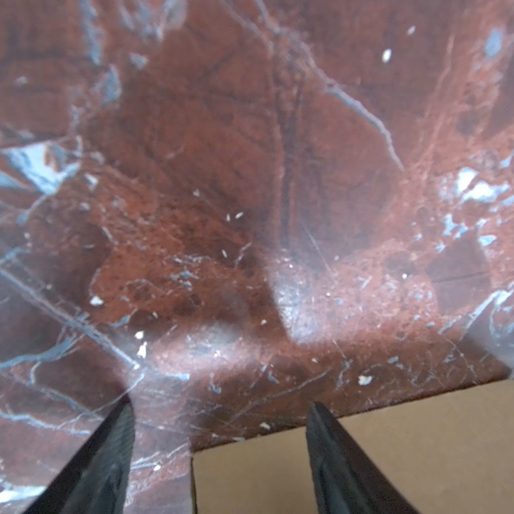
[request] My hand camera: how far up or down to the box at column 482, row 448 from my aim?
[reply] 1.9 centimetres down
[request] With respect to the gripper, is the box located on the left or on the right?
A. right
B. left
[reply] A
